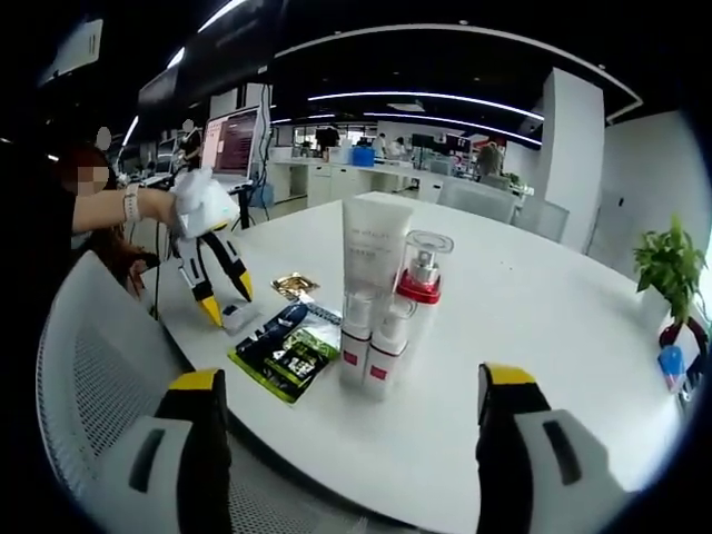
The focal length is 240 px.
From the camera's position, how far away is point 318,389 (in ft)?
0.74

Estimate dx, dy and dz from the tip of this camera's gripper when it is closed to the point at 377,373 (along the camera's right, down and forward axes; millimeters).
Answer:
(9, 40, 67)

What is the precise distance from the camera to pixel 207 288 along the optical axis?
26.1 cm

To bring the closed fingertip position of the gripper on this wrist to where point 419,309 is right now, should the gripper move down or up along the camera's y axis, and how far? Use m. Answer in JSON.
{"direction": "up", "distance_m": 0.020}

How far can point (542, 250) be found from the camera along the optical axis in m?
0.67

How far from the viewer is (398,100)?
4338 millimetres

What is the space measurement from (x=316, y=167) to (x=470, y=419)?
10.425 feet

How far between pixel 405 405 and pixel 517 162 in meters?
5.82

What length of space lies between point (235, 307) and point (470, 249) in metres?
0.59

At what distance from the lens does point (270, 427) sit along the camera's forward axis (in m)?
0.18

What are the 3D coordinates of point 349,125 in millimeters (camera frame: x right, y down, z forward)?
(-110, -3343, 4815)

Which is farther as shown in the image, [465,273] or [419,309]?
[465,273]

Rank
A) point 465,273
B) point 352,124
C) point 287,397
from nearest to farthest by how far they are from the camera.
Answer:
point 287,397 < point 465,273 < point 352,124

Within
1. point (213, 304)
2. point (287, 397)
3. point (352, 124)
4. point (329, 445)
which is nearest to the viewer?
point (329, 445)

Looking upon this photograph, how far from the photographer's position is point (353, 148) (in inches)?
110.01

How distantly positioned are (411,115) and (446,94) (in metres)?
1.34

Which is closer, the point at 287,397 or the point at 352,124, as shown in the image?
the point at 287,397

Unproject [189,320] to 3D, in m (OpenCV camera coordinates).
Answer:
(-0.254, 0.084, 0.290)

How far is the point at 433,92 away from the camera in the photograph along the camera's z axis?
3.45 metres

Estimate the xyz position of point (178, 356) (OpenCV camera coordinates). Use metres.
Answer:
(-0.241, 0.123, 0.237)

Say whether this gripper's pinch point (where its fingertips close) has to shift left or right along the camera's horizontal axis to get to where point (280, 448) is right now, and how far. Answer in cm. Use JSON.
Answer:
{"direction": "left", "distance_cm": 7.9}

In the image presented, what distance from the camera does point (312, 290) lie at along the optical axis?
39.0 cm

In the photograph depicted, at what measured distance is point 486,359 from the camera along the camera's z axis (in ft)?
0.87

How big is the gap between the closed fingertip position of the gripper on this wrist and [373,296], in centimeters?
6.7

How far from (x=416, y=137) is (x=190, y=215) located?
17.777 feet

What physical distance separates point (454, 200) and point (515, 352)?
1.09 metres
